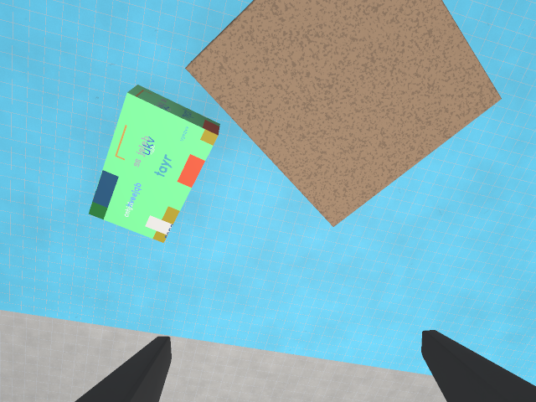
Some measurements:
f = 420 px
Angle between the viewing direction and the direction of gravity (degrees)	25
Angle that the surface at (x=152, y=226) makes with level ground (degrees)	15
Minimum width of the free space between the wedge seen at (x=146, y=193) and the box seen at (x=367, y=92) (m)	0.02
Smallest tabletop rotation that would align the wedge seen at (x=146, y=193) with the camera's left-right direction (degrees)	63
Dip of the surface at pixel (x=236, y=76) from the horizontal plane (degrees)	0
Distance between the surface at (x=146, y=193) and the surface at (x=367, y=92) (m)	0.24
